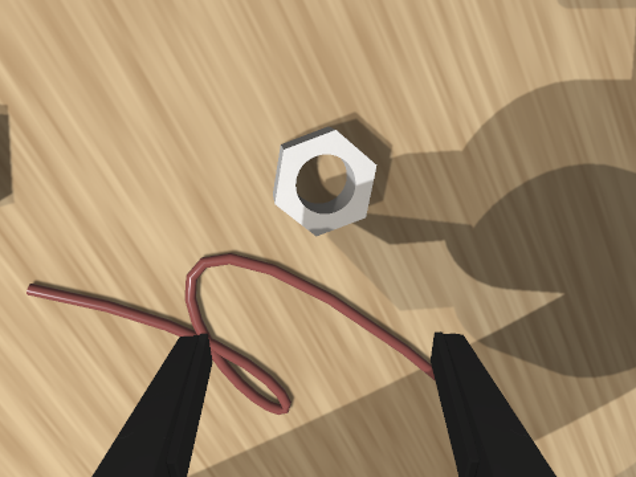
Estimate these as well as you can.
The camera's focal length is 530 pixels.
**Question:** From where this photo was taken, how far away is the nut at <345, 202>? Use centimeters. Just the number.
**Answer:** 22.3

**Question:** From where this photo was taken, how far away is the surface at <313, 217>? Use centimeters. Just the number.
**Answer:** 21.8

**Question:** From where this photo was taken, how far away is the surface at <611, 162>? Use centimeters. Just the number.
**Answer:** 25.0

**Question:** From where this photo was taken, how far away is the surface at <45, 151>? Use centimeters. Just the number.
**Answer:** 21.7

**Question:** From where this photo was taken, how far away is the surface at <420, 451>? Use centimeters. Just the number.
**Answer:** 28.3

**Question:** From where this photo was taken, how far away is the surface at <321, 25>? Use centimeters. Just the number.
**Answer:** 21.7

